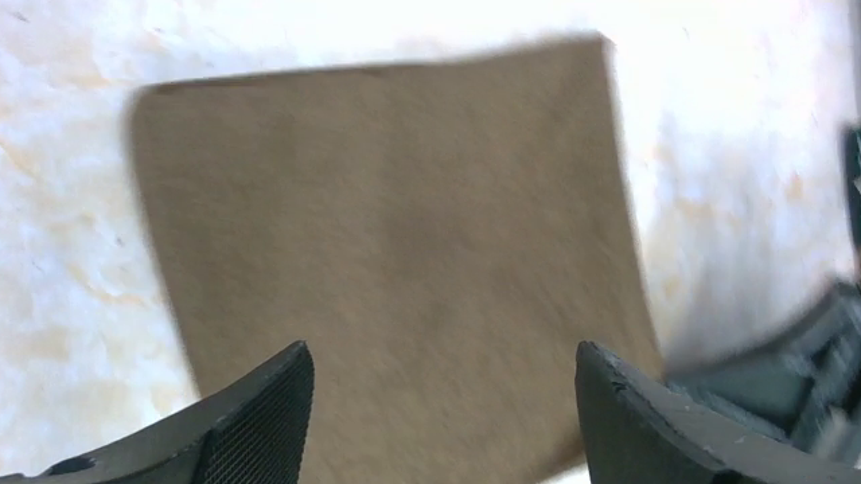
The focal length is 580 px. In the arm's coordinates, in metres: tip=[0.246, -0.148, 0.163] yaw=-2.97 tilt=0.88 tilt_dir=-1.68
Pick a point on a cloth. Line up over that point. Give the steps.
Cloth: pixel (389, 221)
Where the gripper would land: (349, 309)
Gap right in the picture: about 0.020 m
Gap up in the picture: about 0.045 m
Picture right, in the arm's axes = (cos(yaw), sin(yaw)) = (cos(-2.97), sin(-2.97)) = (-0.985, -0.171)
Picture up, in the arm's axes = (-sin(yaw), cos(yaw)) = (0.171, -0.985)
Move = gap right * picture right + gap up * picture up = 0.020 * (-0.985, -0.171) + 0.045 * (0.171, -0.985) = (-0.012, -0.048) m
Target = tip + move = (0.246, -0.148) + (-0.012, -0.048) = (0.234, -0.196) m
Distance to move = sqrt((-0.012)^2 + (-0.048)^2) = 0.049 m
Already lined up (within 0.02 m)? 0.049 >= 0.02, so no
